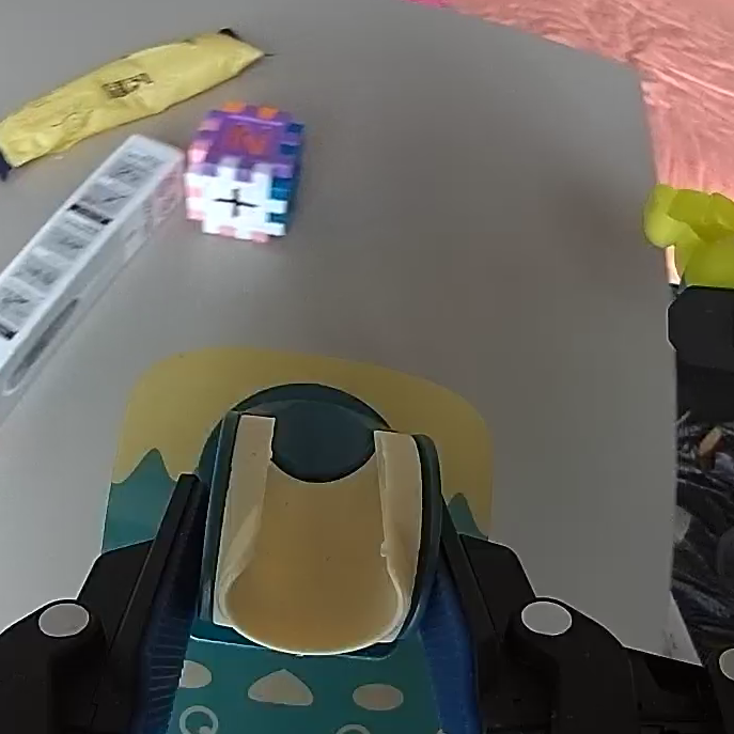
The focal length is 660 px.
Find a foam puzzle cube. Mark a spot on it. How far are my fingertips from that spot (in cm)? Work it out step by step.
Where the fingertips would meet: at (307, 520), depth ≈ 13.1 cm
Foam puzzle cube: at (245, 187), depth ≈ 24.4 cm
Ahead = object depth − fingertip depth = 24.4 − 13.1 = 11.3 cm
Right of the fingertips ≈ -2.4 cm
Down from the fingertips ≈ -9.6 cm
Distance = √(ahead² + right² + down²) = √(11.3² + (-2.4)² + (-9.6)²) = 15.0 cm
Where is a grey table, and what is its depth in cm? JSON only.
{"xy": [414, 118], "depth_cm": 31.9}
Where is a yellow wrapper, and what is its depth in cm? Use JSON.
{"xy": [120, 96], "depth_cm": 29.0}
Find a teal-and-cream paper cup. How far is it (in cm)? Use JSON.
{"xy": [307, 556], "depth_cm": 8.8}
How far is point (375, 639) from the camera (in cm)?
8.8
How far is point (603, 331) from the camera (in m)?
0.260
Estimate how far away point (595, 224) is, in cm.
29.2
